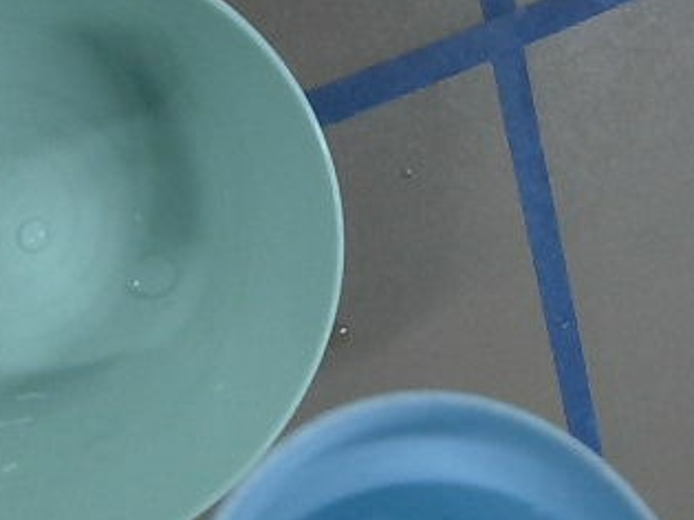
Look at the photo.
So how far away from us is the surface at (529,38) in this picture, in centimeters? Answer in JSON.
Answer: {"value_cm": 24.7}
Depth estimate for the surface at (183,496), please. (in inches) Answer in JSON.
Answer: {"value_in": 8.4}
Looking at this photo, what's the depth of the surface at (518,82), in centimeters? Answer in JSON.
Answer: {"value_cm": 25.0}
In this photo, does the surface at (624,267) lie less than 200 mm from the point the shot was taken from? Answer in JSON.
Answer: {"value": false}
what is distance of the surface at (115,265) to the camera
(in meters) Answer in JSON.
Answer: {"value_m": 0.230}
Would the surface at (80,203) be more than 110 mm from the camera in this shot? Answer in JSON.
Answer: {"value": true}
